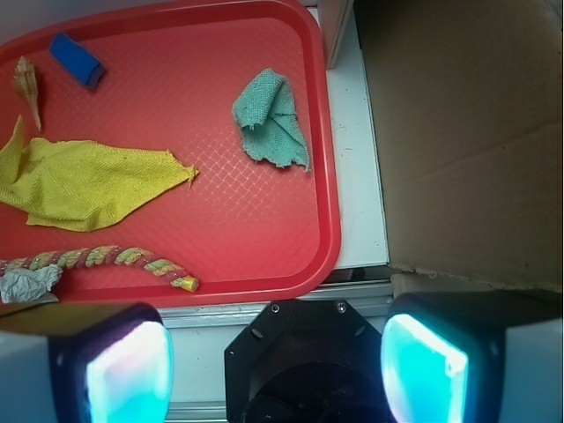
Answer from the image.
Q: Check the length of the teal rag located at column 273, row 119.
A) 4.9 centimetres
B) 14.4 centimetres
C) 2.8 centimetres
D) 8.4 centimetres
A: D
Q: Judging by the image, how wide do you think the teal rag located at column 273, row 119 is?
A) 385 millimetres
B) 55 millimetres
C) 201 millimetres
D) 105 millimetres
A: B
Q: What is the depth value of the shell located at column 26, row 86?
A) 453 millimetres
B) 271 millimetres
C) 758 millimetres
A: B
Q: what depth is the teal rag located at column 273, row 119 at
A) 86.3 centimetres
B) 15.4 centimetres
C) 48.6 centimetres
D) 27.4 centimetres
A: D
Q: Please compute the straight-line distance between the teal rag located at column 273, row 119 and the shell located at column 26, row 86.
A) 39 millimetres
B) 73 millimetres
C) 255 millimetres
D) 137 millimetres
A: C
